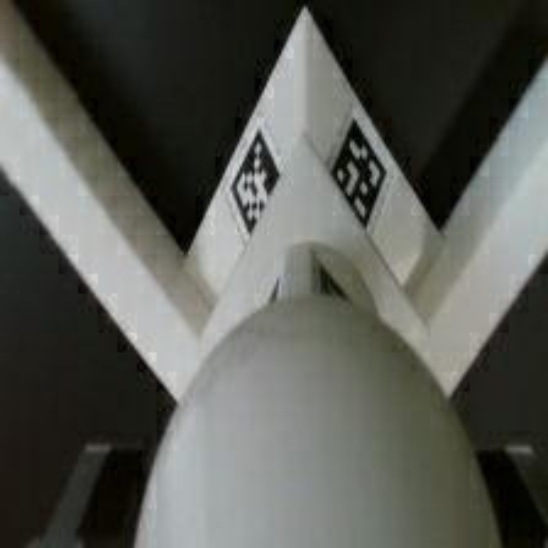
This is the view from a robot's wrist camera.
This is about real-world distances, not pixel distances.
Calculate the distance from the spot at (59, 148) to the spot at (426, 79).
About 15.7 centimetres apart.

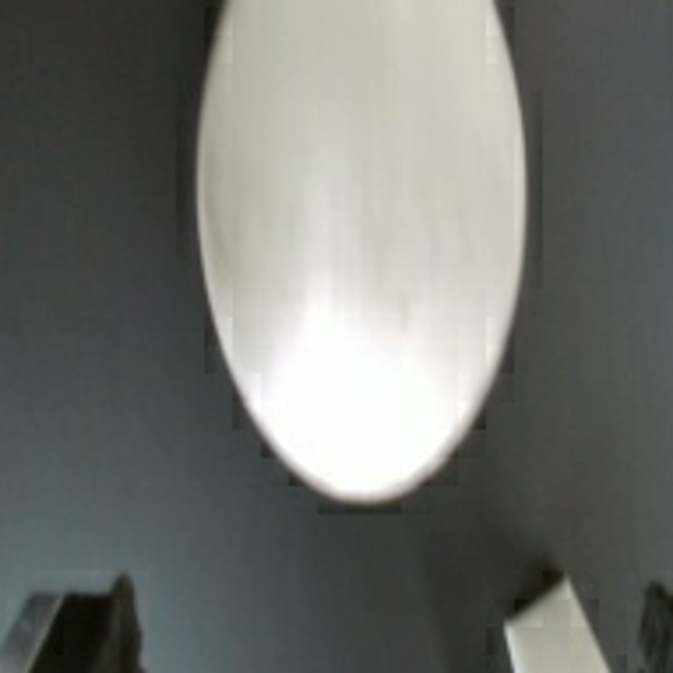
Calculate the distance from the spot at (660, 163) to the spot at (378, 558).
About 9.7 centimetres apart.

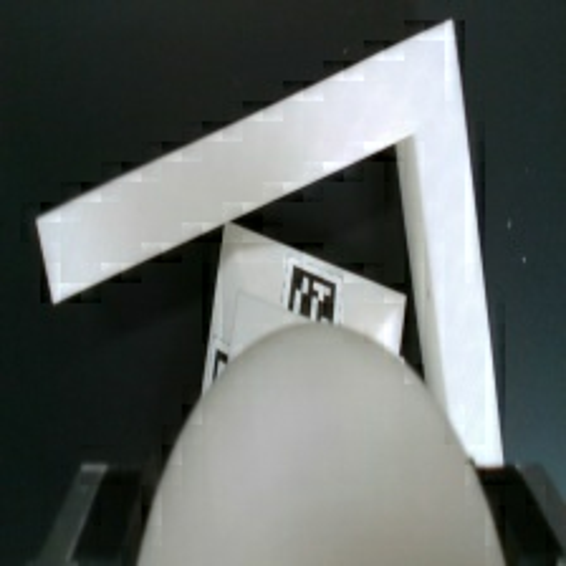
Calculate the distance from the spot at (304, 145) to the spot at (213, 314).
About 6.3 centimetres apart.

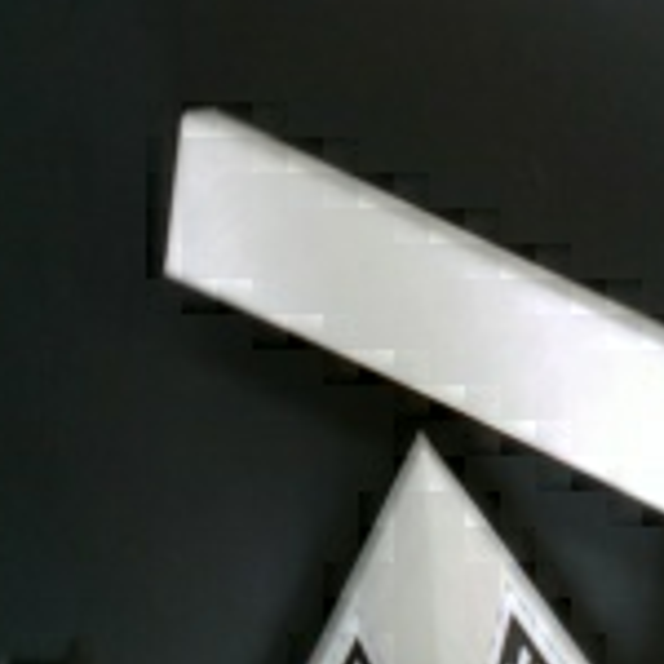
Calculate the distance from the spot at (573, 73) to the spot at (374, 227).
About 6.3 centimetres apart.

